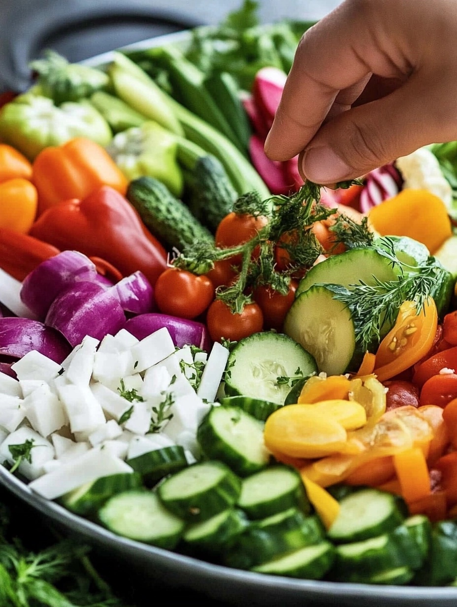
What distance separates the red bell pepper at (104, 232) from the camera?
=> approx. 468 millimeters
